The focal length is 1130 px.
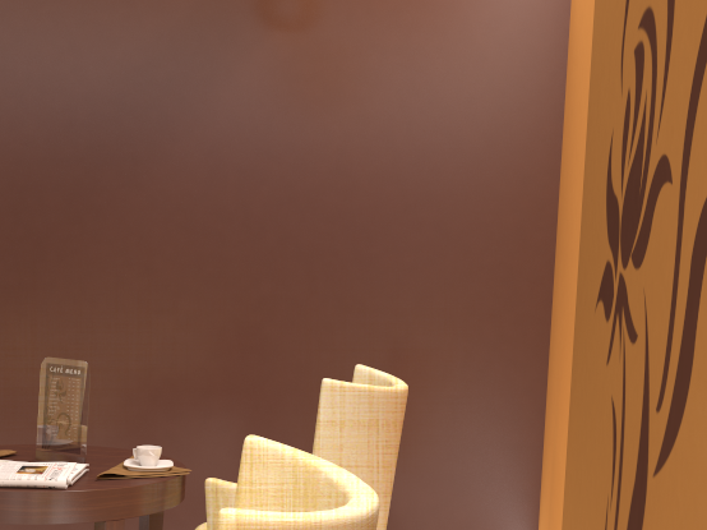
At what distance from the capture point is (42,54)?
5118 millimetres

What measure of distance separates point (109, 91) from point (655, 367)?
12.8ft

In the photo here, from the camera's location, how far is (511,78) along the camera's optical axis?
497cm

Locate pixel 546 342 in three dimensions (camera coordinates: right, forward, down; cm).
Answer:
(85, 492, 34)

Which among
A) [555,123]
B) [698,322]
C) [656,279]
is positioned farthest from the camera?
[555,123]

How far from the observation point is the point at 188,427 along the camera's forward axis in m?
5.07

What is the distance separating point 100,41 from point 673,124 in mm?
3922

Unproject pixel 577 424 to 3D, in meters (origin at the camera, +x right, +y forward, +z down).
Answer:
(0.61, 3.05, 0.44)

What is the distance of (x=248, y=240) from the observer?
5.07 m

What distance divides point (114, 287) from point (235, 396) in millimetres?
718

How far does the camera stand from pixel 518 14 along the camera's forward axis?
4973 millimetres

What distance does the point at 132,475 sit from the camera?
3.50 meters

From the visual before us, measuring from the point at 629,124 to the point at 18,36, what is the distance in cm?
361

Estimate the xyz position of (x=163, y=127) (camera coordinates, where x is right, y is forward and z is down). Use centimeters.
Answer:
(-83, 510, -61)

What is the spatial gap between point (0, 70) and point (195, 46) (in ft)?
2.80

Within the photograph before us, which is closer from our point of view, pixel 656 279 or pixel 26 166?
pixel 656 279

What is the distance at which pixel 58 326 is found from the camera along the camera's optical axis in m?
5.10

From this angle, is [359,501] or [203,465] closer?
[359,501]

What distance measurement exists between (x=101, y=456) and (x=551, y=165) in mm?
2297

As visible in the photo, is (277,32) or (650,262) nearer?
(650,262)

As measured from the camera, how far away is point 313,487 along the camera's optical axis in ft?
6.44

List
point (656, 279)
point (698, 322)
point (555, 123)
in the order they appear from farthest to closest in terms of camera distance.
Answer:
point (555, 123) > point (656, 279) > point (698, 322)

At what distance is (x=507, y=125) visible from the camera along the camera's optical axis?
4.97m
